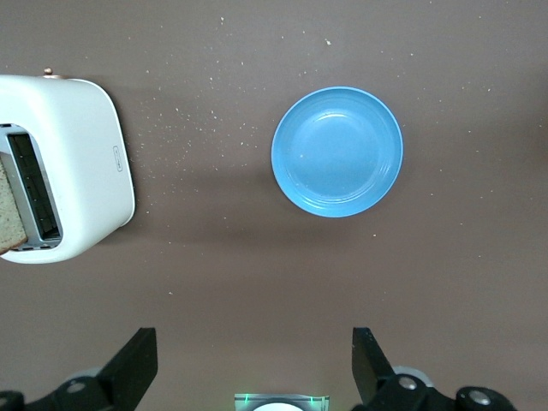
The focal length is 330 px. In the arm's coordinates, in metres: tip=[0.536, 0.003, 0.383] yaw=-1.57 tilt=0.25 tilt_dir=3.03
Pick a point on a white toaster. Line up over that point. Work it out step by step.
White toaster: pixel (63, 156)
Spot straight below the gripper: (276, 170)
Error right in the picture ≈ -0.240 m
Error up in the picture ≈ 0.049 m
Picture right, in the arm's axes = (cos(yaw), sin(yaw)) = (cos(-1.57), sin(-1.57)) = (0.001, -1.000)
Picture up, in the arm's axes = (-sin(yaw), cos(yaw)) = (1.000, 0.001)
Move = error right × picture right + error up × picture up = -0.240 × (0.001, -1.000) + 0.049 × (1.000, 0.001) = (0.049, 0.240) m
Goal = tip + move = (0.536, 0.003) + (0.049, 0.240) = (0.585, 0.243) m
Length of the move = √(0.049² + 0.240²) = 0.245 m
Lined up to begin with (within 0.02 m)? 0.245 ≥ 0.02, so no
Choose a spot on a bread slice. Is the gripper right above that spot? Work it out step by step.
Bread slice: pixel (12, 230)
Spot straight below the gripper: (276, 170)
Error right in the picture ≈ -0.303 m
Error up in the picture ≈ -0.033 m
Picture right, in the arm's axes = (cos(yaw), sin(yaw)) = (cos(-1.57), sin(-1.57)) = (0.001, -1.000)
Picture up, in the arm's axes = (-sin(yaw), cos(yaw)) = (1.000, 0.001)
Move = error right × picture right + error up × picture up = -0.303 × (0.001, -1.000) + (-0.033) × (1.000, 0.001) = (-0.033, 0.303) m
Goal = tip + move = (0.536, 0.003) + (-0.033, 0.303) = (0.503, 0.306) m
Length of the move = √((-0.033)² + 0.303²) = 0.305 m
Lined up (within 0.02 m)? 0.305 ≥ 0.02, so no
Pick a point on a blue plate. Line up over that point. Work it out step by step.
Blue plate: pixel (337, 145)
Spot straight below the gripper: (276, 170)
Error right in the picture ≈ 0.094 m
Error up in the picture ≈ 0.035 m
Picture right, in the arm's axes = (cos(yaw), sin(yaw)) = (cos(-1.57), sin(-1.57)) = (0.001, -1.000)
Picture up, in the arm's axes = (-sin(yaw), cos(yaw)) = (1.000, 0.001)
Move = error right × picture right + error up × picture up = 0.094 × (0.001, -1.000) + 0.035 × (1.000, 0.001) = (0.035, -0.094) m
Goal = tip + move = (0.536, 0.003) + (0.035, -0.094) = (0.571, -0.091) m
Length of the move = √(0.035² + (-0.094)²) = 0.100 m
Lined up to begin with (within 0.02 m)? 0.100 ≥ 0.02, so no
